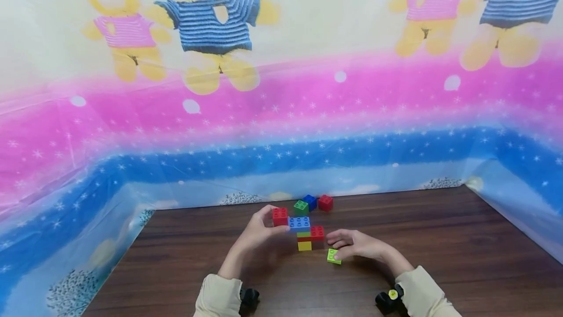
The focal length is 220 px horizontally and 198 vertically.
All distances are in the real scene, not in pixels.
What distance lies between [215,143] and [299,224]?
1.042 feet

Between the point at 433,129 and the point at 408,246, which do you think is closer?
the point at 408,246

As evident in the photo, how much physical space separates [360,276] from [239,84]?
0.548 m

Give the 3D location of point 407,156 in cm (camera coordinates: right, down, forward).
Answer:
(35.1, -1.1, 63.5)

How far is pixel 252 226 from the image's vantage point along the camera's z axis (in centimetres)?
44.9

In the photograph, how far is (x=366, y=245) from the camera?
0.455 m

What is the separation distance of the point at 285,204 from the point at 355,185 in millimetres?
230

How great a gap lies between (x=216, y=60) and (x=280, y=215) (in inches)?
15.60

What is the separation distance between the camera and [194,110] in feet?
1.743

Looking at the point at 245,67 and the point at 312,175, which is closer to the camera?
the point at 245,67

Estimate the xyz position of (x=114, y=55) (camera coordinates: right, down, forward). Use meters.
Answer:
(-0.358, -0.243, 0.463)

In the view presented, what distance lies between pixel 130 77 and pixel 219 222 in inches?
18.05

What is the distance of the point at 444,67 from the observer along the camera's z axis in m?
0.518

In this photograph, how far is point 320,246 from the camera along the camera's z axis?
54.7cm

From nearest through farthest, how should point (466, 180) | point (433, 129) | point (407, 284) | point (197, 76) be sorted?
point (407, 284), point (197, 76), point (433, 129), point (466, 180)

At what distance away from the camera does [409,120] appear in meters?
0.579

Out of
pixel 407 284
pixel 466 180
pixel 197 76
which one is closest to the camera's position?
pixel 407 284

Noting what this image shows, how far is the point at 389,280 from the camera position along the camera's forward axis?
1.550 feet

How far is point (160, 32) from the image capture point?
440 mm

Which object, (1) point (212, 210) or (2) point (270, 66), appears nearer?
(2) point (270, 66)

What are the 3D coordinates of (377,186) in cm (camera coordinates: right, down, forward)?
(28.8, 9.4, 69.0)

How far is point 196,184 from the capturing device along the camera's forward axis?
652 mm

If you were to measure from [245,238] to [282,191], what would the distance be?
26.9 centimetres
